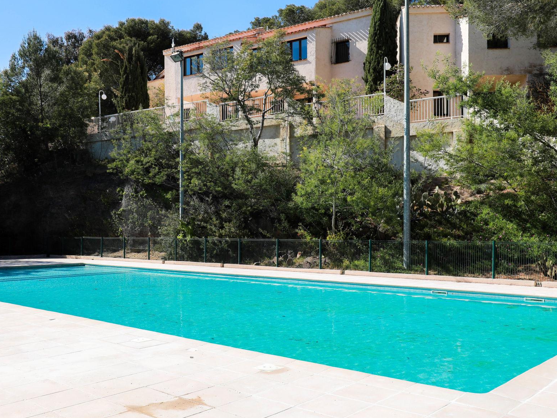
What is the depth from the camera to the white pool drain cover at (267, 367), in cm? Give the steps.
Opposite edges: (256, 367), (281, 368)
True span across the line of sight: about 30.9 cm
Span in the image = sqrt((281 - 256)^2 + (368 - 367)^2) = 25 px
Focal length: about 550 px
Distance = focal length * true span / span in the image = 550 * 30.9 / 25 = 679.8 cm
